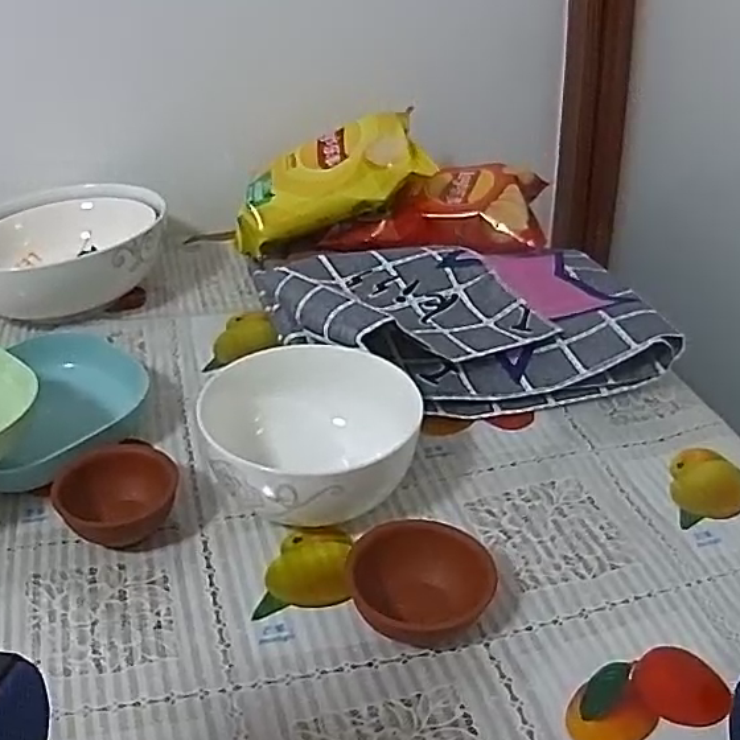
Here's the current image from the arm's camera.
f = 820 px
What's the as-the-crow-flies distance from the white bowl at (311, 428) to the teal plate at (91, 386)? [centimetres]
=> Around 17.2 centimetres.
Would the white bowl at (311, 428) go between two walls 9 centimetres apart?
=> No
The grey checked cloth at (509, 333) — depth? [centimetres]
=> The grey checked cloth at (509, 333) sits about 56.8 centimetres away.
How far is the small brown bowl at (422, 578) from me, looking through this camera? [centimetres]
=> Approximately 40.3 centimetres.
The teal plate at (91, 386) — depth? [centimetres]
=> 53.6 centimetres from the camera.
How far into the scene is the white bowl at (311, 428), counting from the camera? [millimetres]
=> Roughly 480 millimetres.
